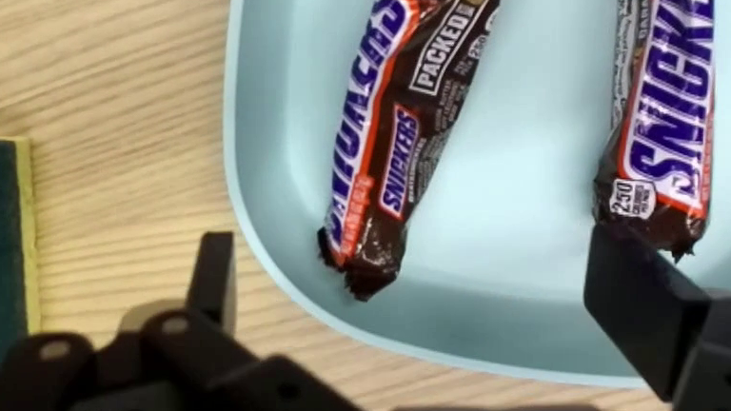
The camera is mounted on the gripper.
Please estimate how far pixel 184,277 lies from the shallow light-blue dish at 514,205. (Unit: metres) 0.12 m
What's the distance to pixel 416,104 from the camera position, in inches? 8 in
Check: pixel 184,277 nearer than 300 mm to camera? Yes
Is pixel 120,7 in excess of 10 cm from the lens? Yes
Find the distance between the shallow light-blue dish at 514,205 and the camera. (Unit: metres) 0.23 m
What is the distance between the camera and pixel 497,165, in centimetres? 23 cm
